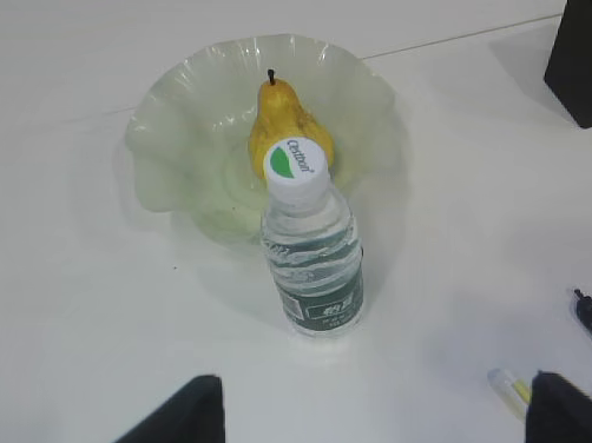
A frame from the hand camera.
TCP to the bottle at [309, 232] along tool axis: 0.198 metres.
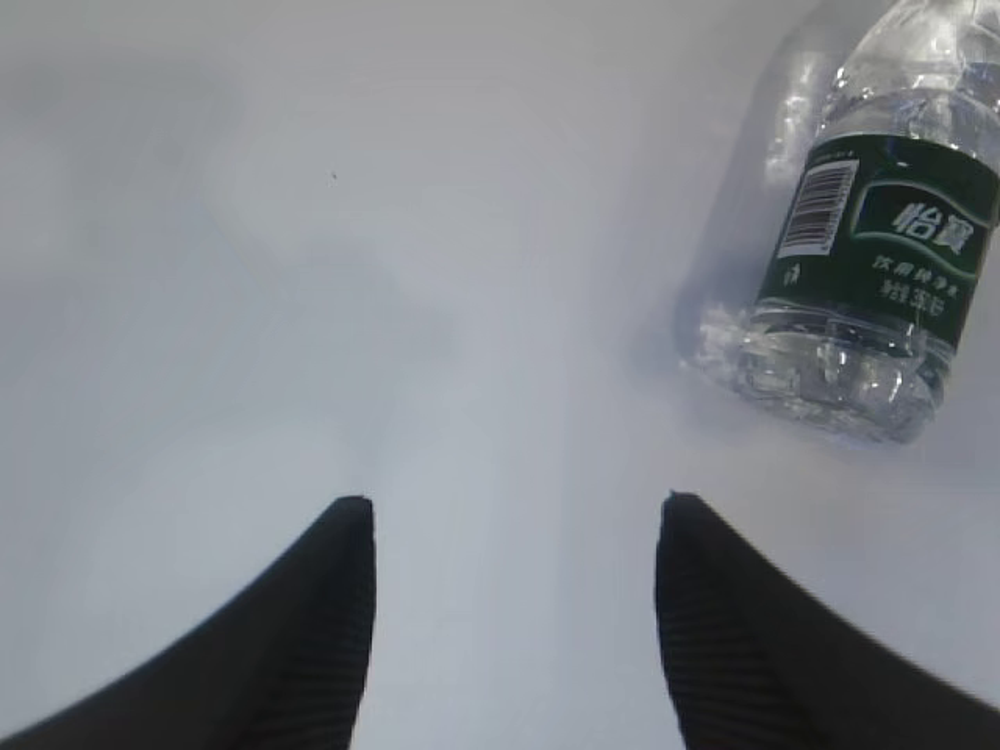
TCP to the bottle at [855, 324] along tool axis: 0.110 metres.
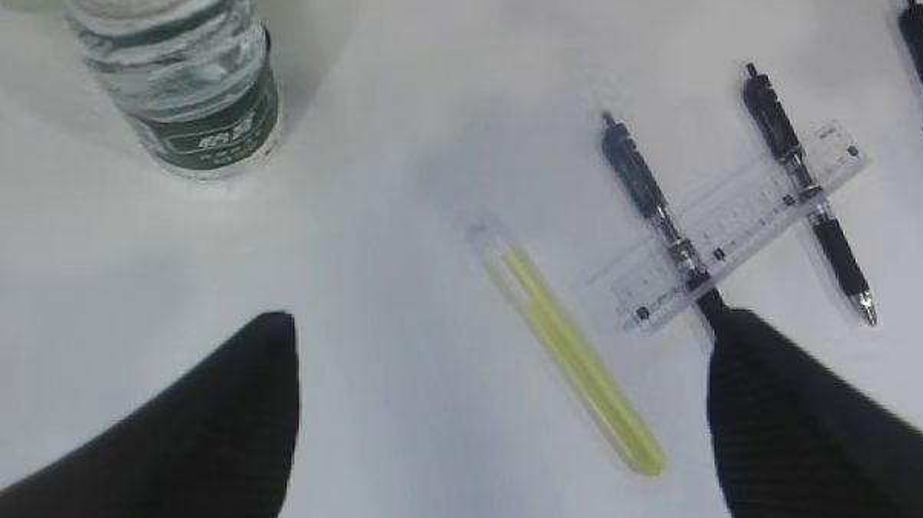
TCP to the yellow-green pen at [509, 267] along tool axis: 0.205 metres.
